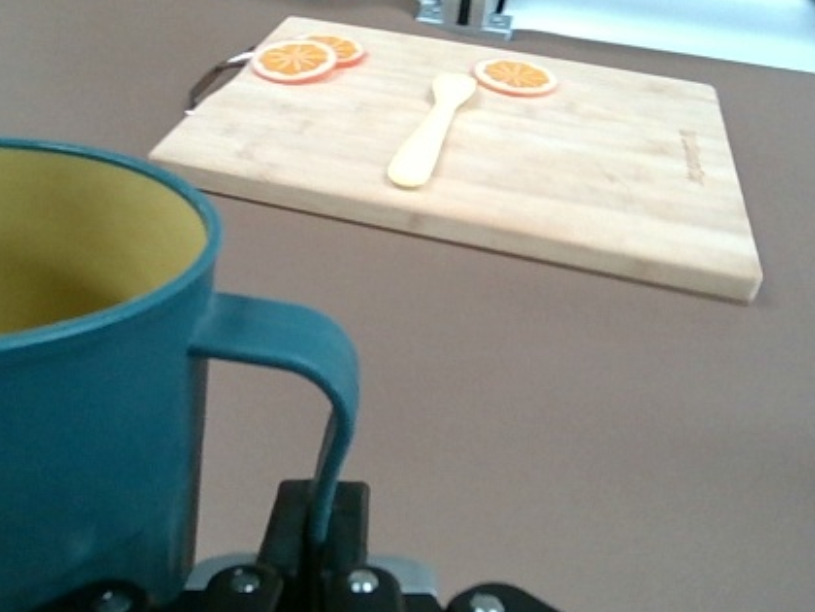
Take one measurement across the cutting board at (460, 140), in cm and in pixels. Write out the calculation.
Actual span ≈ 32.5 cm
Opposite edges: (215, 91), (742, 197)
Span in pixels = √((742 − 215)² + (197 − 91)²) = 538 px
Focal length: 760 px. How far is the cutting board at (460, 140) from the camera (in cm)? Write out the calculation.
Distance from the camera = focal length × actual span ÷ span in pixels = 760 × 32.5 ÷ 538 = 45.9 cm
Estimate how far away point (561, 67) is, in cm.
55.4
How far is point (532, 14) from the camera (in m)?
0.709
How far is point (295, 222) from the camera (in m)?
0.407
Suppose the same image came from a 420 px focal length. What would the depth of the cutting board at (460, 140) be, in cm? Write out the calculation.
Distance from the camera = focal length × actual span ÷ span in pixels = 420 × 32.5 ÷ 538 = 25.4 cm
